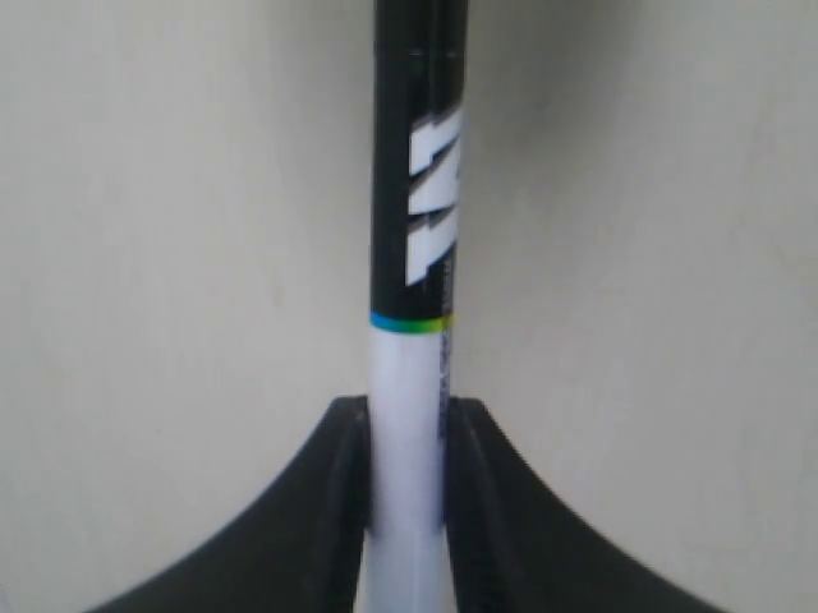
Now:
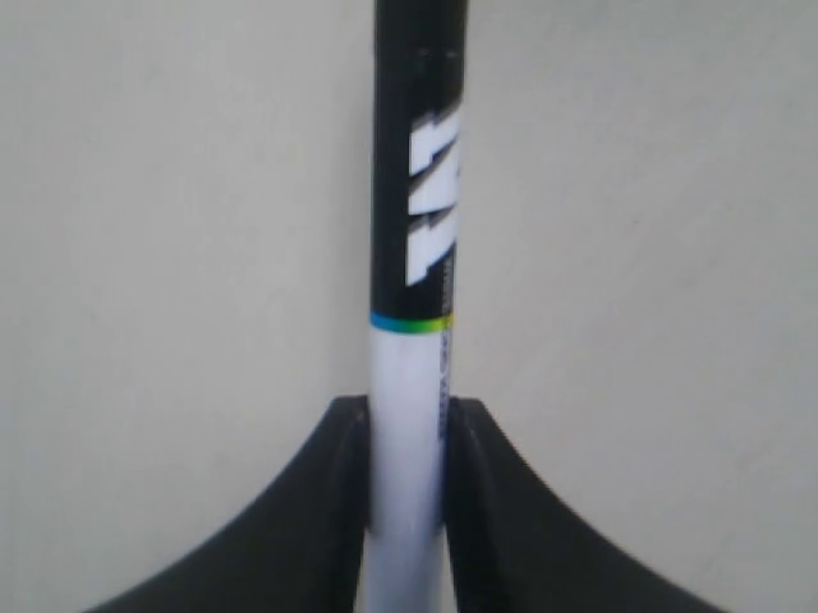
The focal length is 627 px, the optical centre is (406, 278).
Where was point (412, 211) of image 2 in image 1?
moved
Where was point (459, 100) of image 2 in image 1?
moved
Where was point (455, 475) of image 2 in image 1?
on the gripper
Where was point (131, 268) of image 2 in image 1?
[93, 97]
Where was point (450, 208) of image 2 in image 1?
moved
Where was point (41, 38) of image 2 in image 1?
out of view
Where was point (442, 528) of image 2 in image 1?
moved
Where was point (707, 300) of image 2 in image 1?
out of view
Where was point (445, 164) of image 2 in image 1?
moved
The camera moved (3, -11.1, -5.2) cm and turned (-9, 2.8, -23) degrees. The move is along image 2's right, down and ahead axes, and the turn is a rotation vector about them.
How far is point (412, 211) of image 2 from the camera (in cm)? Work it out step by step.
In image 1: it moved, so can't triangulate
Depth: about 9.3 cm
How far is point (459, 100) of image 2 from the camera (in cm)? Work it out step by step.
In image 1: it moved, so can't triangulate
Depth: about 9.2 cm
